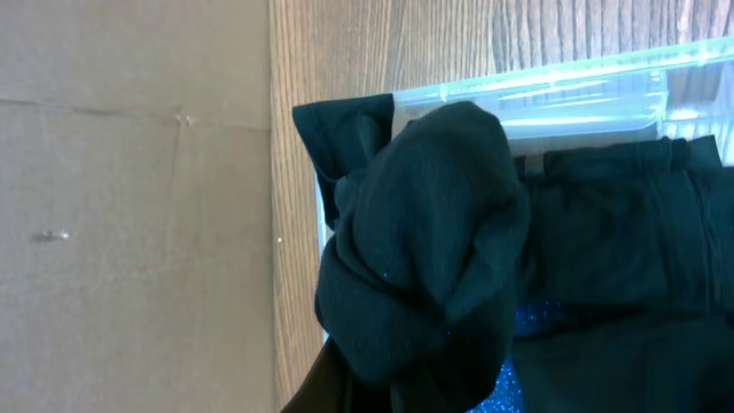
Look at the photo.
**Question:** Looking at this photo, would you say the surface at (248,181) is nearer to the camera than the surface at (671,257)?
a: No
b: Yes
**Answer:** a

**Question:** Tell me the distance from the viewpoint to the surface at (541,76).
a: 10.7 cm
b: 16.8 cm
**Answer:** b

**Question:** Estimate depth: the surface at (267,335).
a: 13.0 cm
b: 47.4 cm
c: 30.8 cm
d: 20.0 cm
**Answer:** b

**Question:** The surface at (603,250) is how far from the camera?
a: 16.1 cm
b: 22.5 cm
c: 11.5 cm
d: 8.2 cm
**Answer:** b

